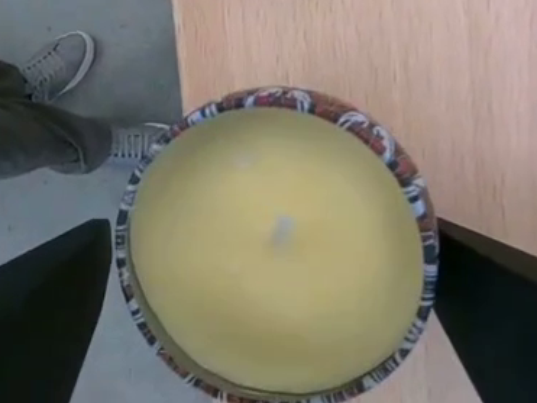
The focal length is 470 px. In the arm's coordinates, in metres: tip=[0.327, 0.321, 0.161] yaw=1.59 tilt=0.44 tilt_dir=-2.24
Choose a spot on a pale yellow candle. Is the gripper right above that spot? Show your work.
Pale yellow candle: pixel (275, 241)
Where the gripper would land: (263, 236)
Error right in the image: about 0.008 m
Error up in the image: about 0.005 m
Image right, in the arm's axes = (cos(yaw), sin(yaw)) = (cos(1.59), sin(1.59)) = (-0.019, 1.000)
Image up, in the arm's axes = (-sin(yaw), cos(yaw)) = (-1.000, -0.019)
Move = error right * image right + error up * image up = 0.008 * (-0.019, 1.000) + 0.005 * (-1.000, -0.019) = (-0.005, 0.008) m
New position = tip + move = (0.327, 0.321) + (-0.005, 0.008) = (0.322, 0.329) m
Distance to move = sqrt((-0.005)^2 + 0.008^2) = 0.009 m
Lined up (within 0.02 m)? 0.009 < 0.02, so yes
